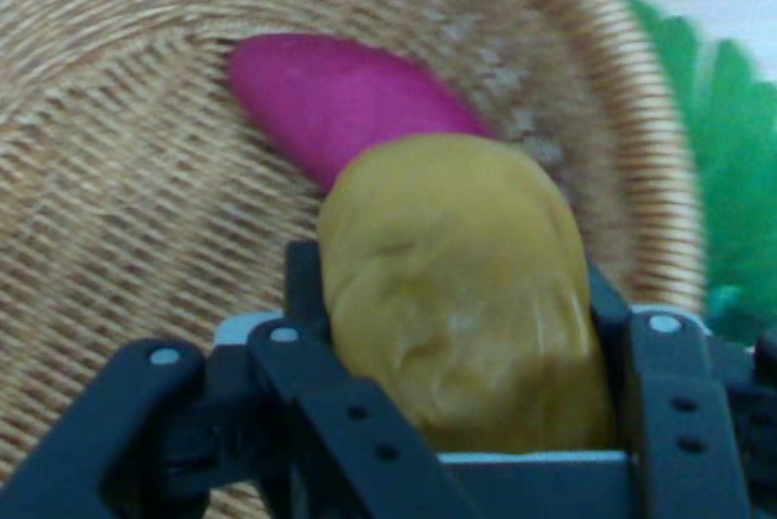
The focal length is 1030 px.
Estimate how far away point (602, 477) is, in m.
0.114
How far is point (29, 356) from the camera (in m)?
0.326
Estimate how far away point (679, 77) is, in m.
0.279
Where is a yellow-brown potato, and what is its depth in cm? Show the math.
Location: (456, 288)
Edges: (331, 323), (586, 277)
Apparent size = sqrt((586 - 331)**2 + (323 - 277)**2) = 259 px
Real size ~ 3.9 cm
Distance from the camera = focal length * real size / apparent size = 1030 * 3.9 / 259 = 15.5 cm
